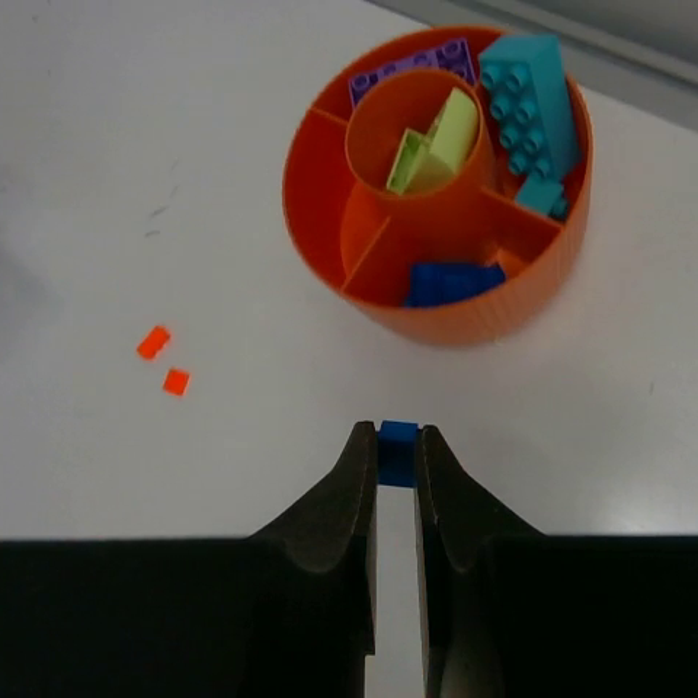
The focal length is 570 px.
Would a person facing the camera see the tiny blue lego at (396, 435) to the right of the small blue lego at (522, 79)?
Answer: Yes.
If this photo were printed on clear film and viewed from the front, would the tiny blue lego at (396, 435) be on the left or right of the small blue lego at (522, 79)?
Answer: Left.
